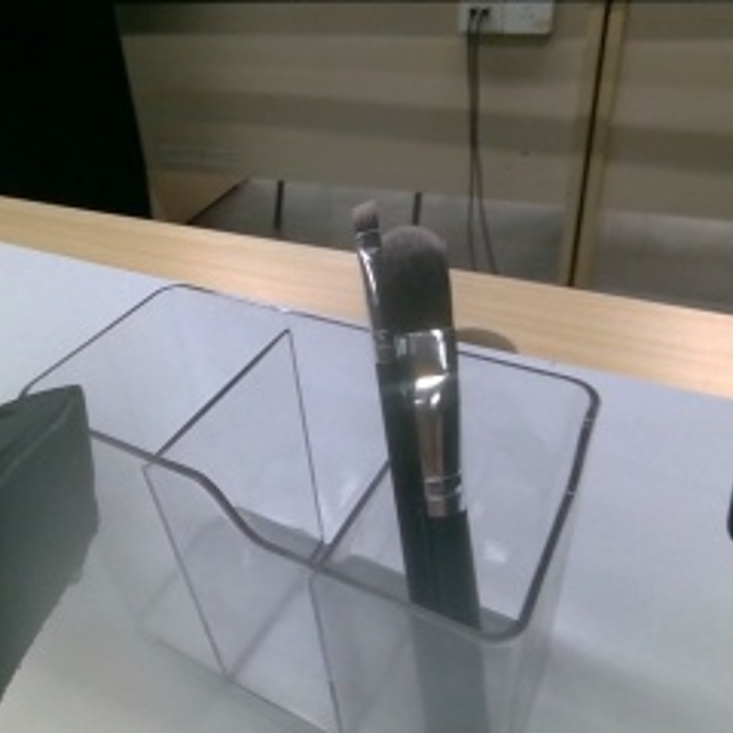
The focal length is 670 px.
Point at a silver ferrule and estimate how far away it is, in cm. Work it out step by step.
Location: (426, 346)
Edges: (424, 331), (447, 516)
Apparent span = √((447 − 424)² + (516 − 331)²) = 186 px
True span ≈ 4.5 cm
Depth = focal length × true span ÷ apparent span = 670 × 4.5 ÷ 186 = 16.2 cm
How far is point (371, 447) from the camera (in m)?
0.20
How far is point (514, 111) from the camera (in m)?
1.33
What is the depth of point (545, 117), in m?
1.32
